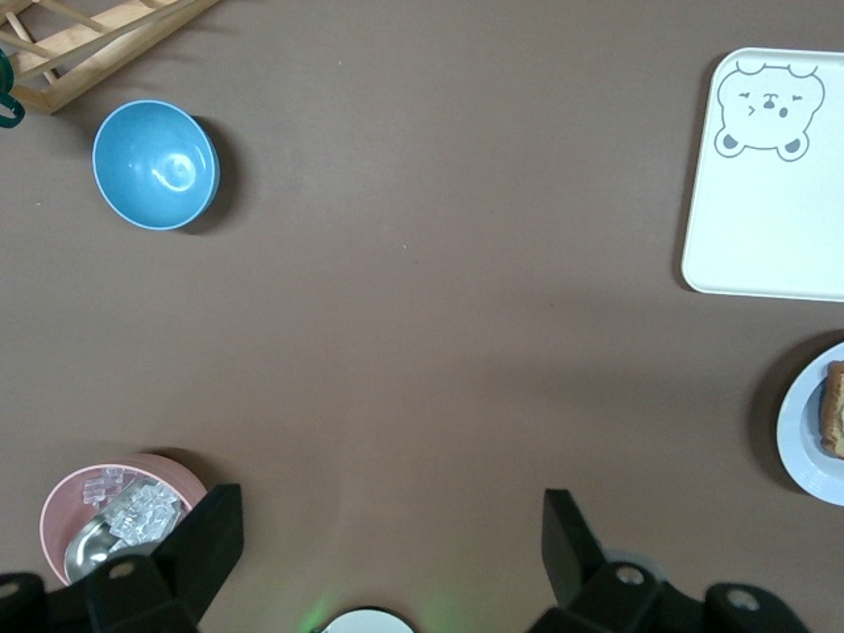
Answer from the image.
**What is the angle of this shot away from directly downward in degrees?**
11

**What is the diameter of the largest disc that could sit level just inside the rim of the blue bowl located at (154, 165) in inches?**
4.8

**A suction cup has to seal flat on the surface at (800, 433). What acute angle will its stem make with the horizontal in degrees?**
70

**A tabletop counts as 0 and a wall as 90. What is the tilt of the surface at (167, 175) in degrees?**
6

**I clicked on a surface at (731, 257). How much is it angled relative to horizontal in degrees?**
0

